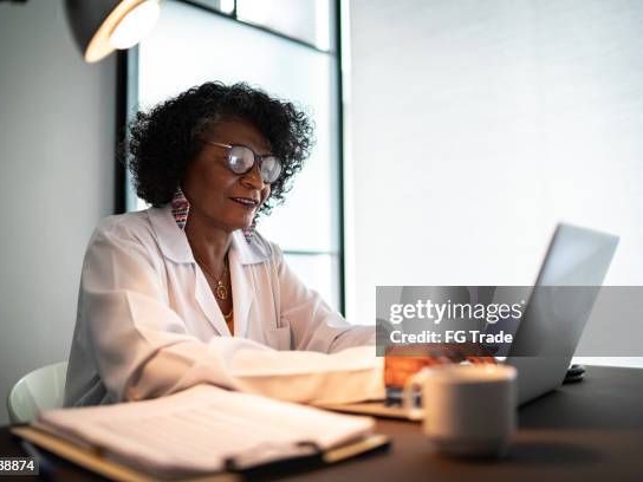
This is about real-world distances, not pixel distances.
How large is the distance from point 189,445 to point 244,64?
10.2 feet

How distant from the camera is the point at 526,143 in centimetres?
338

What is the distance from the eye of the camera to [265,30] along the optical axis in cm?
362

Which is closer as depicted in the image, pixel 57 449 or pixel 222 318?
pixel 57 449

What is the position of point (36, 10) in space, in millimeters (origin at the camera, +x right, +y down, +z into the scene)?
(-1181, -956, 2507)

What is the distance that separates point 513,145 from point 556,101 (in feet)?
1.04

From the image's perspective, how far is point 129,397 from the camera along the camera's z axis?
1.05 m

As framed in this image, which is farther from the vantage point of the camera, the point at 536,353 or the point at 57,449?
the point at 536,353

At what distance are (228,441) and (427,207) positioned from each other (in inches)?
122

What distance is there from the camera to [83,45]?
892 millimetres

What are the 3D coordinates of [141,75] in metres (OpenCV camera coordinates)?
(-0.84, -0.78, 2.84)

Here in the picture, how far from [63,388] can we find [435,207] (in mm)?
2500

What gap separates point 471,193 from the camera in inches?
138

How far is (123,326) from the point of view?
3.66 ft

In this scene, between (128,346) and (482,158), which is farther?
(482,158)

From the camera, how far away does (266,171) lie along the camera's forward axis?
6.17 feet

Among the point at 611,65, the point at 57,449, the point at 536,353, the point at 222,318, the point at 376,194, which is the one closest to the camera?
the point at 57,449

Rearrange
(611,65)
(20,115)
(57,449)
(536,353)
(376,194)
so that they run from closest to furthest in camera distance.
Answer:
(57,449), (536,353), (20,115), (611,65), (376,194)

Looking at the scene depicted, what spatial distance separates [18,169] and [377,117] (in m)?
2.20

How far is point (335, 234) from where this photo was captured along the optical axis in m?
4.02

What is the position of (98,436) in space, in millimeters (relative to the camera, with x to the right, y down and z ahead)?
(-246, 216, 670)

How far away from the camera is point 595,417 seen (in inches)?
37.3

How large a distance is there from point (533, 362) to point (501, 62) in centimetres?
281
